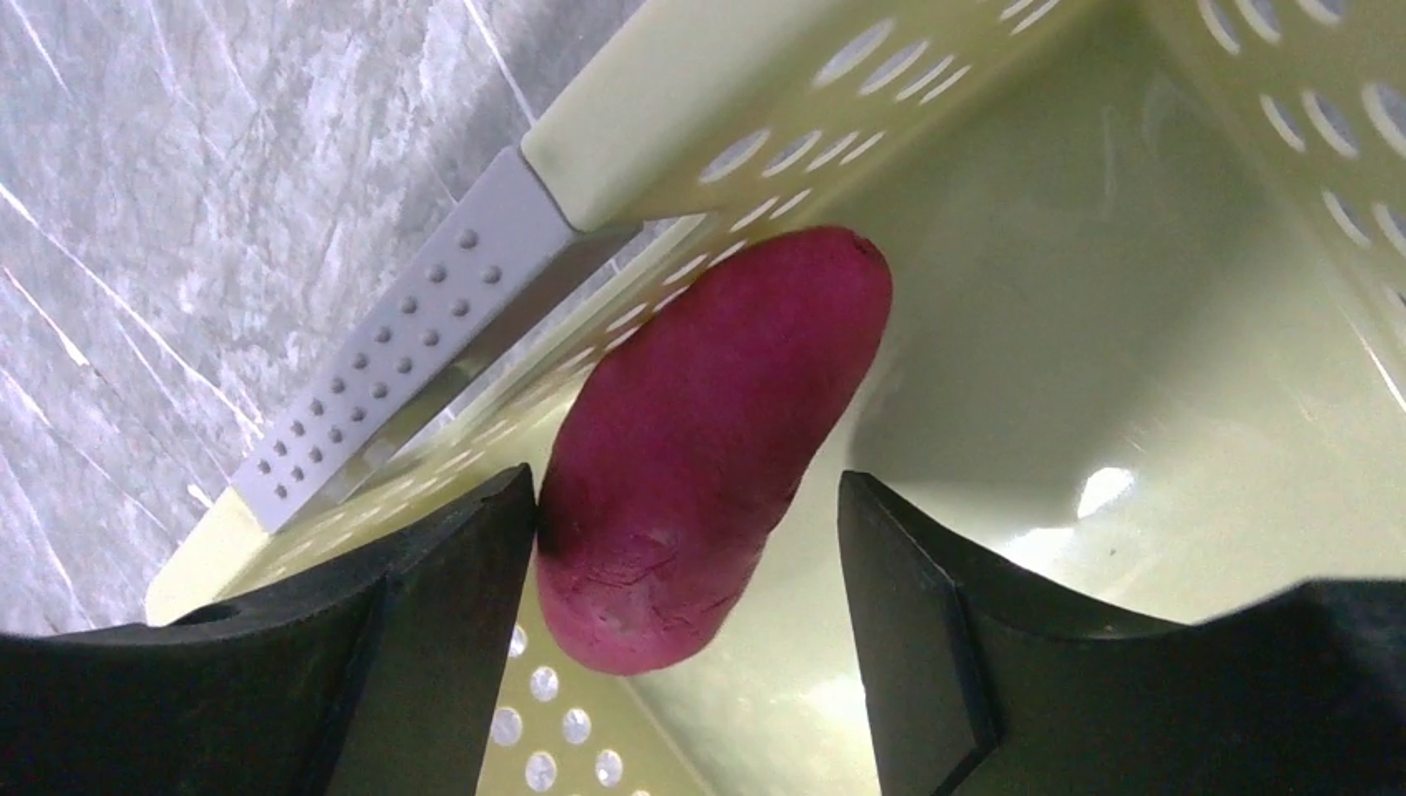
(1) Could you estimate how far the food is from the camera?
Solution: 11.8 centimeters, roughly.
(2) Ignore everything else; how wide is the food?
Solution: About 4.2 centimeters across.
